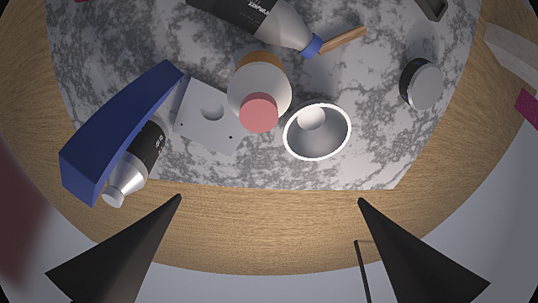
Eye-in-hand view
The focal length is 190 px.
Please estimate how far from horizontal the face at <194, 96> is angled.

Approx. 0°.

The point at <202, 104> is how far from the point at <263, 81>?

Approx. 14.5 centimetres.

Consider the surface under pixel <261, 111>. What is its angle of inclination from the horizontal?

Approx. 0°.

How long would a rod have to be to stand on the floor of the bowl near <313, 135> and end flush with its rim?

Approx. 4.3 centimetres.

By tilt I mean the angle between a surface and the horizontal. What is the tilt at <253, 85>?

Approx. 55°.

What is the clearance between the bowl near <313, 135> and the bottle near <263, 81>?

Approx. 2.8 centimetres.

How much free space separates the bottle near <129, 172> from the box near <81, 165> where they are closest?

Approx. 3.6 centimetres.

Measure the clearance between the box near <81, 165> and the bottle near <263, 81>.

Approx. 7.5 centimetres.

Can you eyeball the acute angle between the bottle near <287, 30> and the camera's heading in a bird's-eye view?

Approx. 55°.

